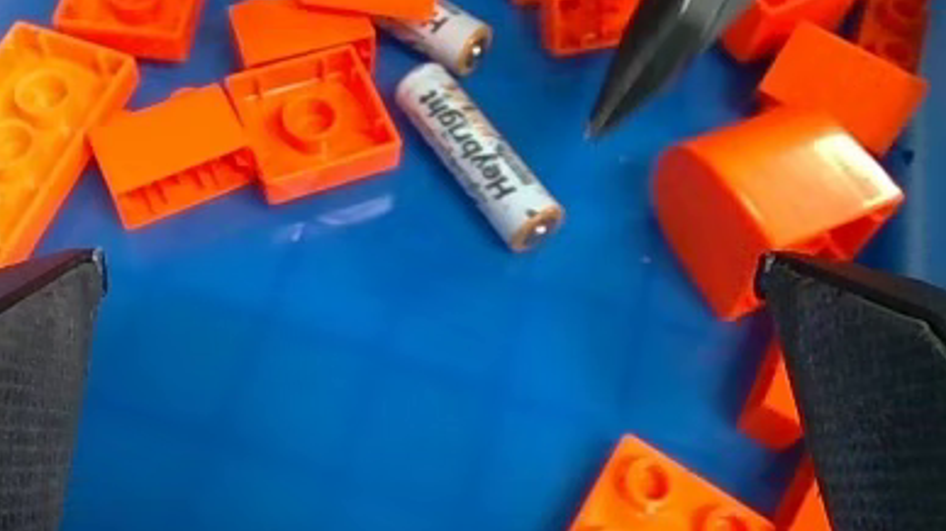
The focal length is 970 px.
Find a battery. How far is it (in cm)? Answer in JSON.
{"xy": [488, 169], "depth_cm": 20.6}
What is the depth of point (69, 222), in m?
0.209
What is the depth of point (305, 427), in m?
0.187
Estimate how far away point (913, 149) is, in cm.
21.6
